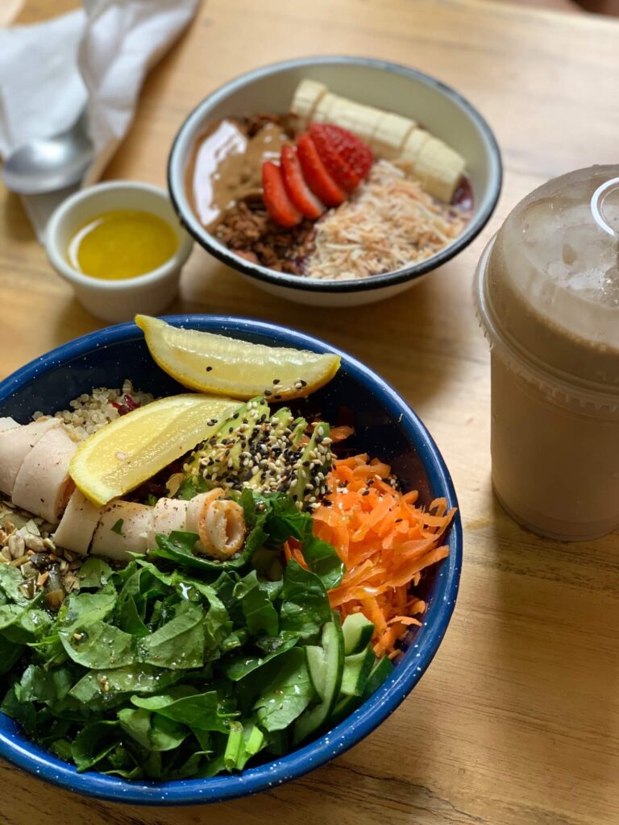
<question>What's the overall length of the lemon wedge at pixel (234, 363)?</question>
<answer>I'd put the lemon wedge at pixel (234, 363) at 7.3 centimetres.</answer>
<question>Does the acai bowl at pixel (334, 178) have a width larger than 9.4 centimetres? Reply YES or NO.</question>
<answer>YES</answer>
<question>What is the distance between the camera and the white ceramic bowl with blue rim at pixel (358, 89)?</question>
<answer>62.3 centimetres or so.</answer>
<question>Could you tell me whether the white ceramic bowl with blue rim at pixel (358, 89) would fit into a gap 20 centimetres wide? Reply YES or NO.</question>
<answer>YES</answer>
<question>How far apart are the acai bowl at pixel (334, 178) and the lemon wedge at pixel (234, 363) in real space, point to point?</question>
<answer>approx 13.1 centimetres</answer>
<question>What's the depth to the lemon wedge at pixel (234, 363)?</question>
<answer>I'd say 49.2 centimetres.</answer>
